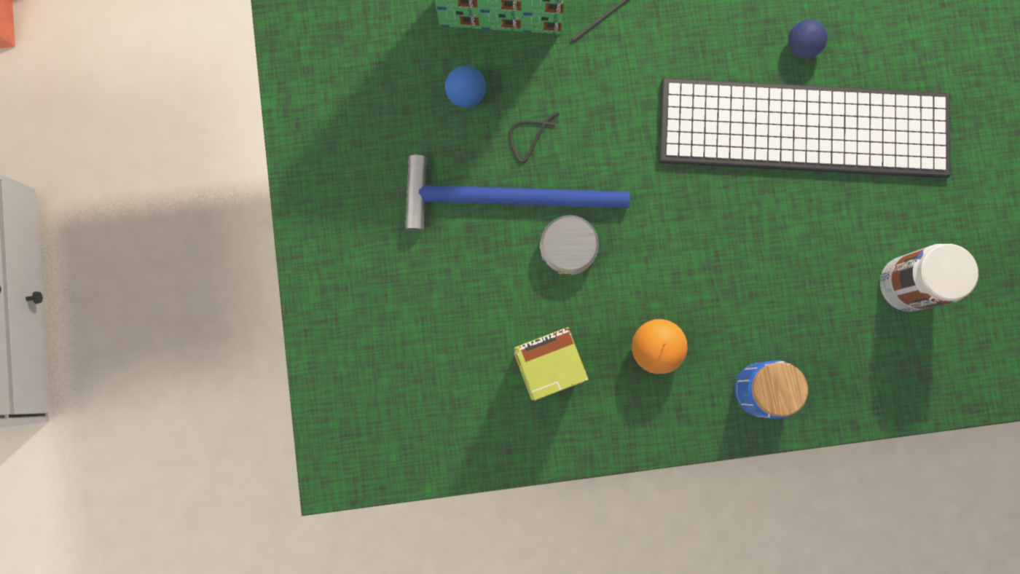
straight-line distance the ball at 807,38 to the box at 550,364	63.8 centimetres
the jar at 771,389 width (real)	10.1 centimetres
